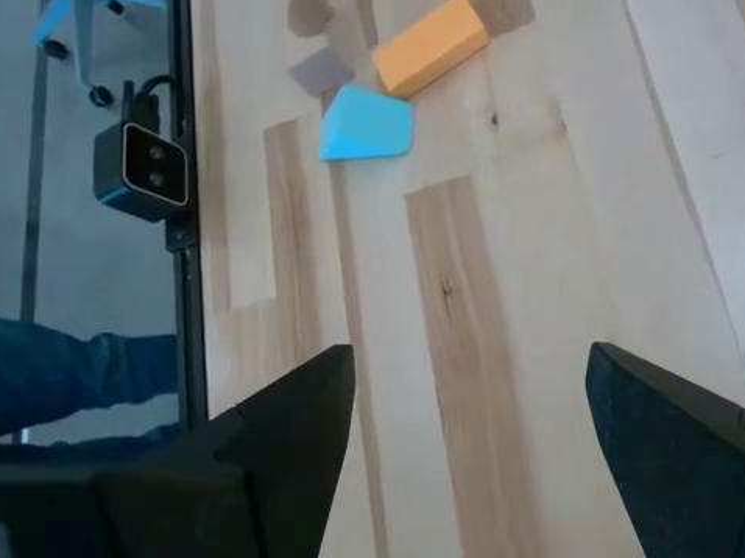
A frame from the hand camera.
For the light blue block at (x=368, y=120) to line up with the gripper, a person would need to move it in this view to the right.
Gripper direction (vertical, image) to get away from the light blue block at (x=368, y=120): down.
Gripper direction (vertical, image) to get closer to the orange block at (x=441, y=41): up.
